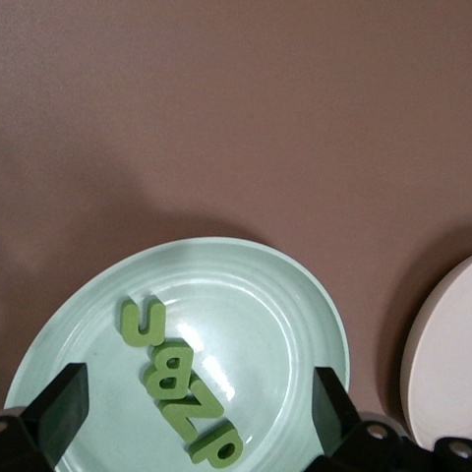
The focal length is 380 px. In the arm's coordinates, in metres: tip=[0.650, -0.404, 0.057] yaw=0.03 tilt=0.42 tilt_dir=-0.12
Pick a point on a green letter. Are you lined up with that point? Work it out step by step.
Green letter: at (153, 334)
Going straight down, the gripper lands at: (168, 339)
Offset right in the image ~ -0.009 m
Offset up in the image ~ 0.006 m
Image right, in the arm's axes = (cos(yaw), sin(yaw)) = (cos(0.03), sin(0.03)) = (1.000, 0.030)
Image up, in the arm's axes = (-sin(yaw), cos(yaw)) = (-0.030, 1.000)
Move = offset right * image right + offset up * image up = -0.009 * (1.000, 0.030) + 0.006 * (-0.030, 1.000) = (-0.009, 0.006) m
Target = tip + move = (0.650, -0.404) + (-0.009, 0.006) = (0.641, -0.398) m
Distance to move = sqrt((-0.009)**2 + 0.006**2) = 0.011 m
Lined up (within 0.02 m)? 0.011 < 0.02, so yes
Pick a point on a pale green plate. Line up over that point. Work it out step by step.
Pale green plate: at (258, 322)
Going straight down, the gripper lands at: (168, 339)
Offset right in the image ~ 0.058 m
Offset up in the image ~ 0.000 m
Image right, in the arm's axes = (cos(yaw), sin(yaw)) = (cos(0.03), sin(0.03)) = (1.000, 0.030)
Image up, in the arm's axes = (-sin(yaw), cos(yaw)) = (-0.030, 1.000)
Move = offset right * image right + offset up * image up = 0.058 * (1.000, 0.030) + 0.000 * (-0.030, 1.000) = (0.058, 0.002) m
Target = tip + move = (0.650, -0.404) + (0.058, 0.002) = (0.708, -0.402) m
Distance to move = sqrt(0.058**2 + 0.002**2) = 0.058 m
Lined up to begin with (within 0.02 m)? 0.058 >= 0.02, so no
